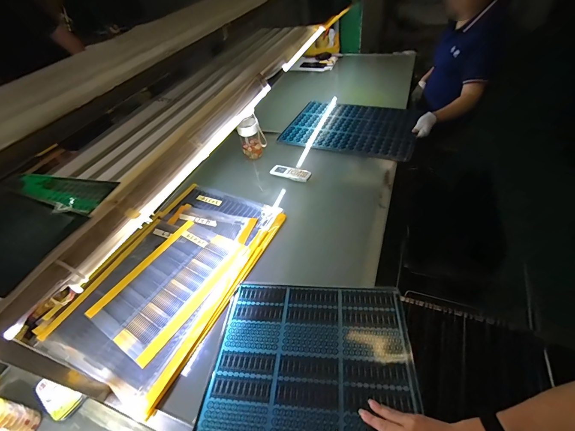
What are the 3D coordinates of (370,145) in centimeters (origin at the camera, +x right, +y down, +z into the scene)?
(33.9, -28.4, 116.8)

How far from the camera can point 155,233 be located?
0.937 metres

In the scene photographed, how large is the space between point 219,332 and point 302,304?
0.210m

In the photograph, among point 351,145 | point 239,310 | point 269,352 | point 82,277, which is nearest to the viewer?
point 82,277

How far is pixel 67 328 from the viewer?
727 millimetres

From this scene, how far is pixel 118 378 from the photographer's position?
627mm

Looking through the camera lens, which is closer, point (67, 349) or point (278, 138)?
point (67, 349)

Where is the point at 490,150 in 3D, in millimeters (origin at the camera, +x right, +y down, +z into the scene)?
(916, -296, 1295)

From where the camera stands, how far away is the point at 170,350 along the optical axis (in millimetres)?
661

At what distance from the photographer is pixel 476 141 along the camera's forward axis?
1271 millimetres

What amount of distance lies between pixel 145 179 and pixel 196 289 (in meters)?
0.316

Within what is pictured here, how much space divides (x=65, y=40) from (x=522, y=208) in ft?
7.093

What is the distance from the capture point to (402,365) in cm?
57.4

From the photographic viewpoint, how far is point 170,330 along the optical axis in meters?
0.694

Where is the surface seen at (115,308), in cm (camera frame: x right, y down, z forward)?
(-45.3, 24.5, 75.5)

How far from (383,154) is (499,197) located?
73.4cm

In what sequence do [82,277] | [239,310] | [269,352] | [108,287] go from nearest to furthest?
[82,277]
[269,352]
[239,310]
[108,287]

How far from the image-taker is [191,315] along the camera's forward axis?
72.0 centimetres

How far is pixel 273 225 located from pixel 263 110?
150.8cm

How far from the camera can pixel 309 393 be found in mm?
556

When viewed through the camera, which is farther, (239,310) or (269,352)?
(239,310)

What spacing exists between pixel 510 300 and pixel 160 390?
5.274 feet

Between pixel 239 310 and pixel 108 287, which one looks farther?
pixel 108 287
